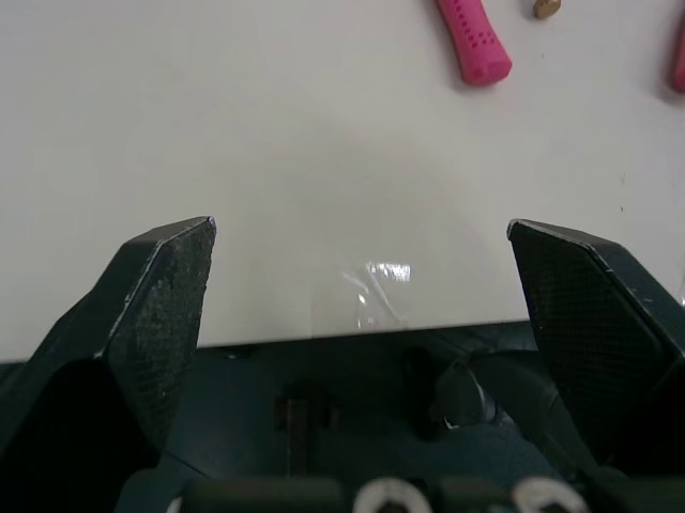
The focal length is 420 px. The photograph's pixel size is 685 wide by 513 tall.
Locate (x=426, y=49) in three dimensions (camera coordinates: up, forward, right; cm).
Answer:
(10.0, 20.2, 4.1)

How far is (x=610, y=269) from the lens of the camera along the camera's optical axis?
0.214 feet

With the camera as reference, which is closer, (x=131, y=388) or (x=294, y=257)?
(x=131, y=388)

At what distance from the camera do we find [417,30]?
0.673ft

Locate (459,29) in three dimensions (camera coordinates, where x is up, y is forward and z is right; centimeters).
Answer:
(10.9, 20.0, 5.7)

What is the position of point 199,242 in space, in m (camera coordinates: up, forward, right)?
(0.003, 0.089, -0.030)

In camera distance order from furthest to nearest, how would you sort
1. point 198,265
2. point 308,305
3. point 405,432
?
point 405,432 → point 308,305 → point 198,265

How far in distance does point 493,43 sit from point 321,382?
72.4 cm

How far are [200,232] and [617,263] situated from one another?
7.9cm

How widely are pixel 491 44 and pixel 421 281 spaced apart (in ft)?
0.386

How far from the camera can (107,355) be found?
2.14 inches

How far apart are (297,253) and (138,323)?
0.115 m

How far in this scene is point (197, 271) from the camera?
8.8 cm

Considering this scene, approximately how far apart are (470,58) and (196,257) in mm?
169

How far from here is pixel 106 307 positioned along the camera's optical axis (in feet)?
0.192

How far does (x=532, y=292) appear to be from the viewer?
8.9cm

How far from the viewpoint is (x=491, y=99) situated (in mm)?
197

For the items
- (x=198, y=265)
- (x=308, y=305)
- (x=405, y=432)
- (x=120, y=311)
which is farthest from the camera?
(x=405, y=432)

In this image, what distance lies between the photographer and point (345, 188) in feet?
0.601

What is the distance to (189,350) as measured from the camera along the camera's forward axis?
0.267 ft

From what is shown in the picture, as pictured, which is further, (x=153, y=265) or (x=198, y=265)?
(x=198, y=265)

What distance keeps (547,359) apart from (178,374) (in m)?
0.070
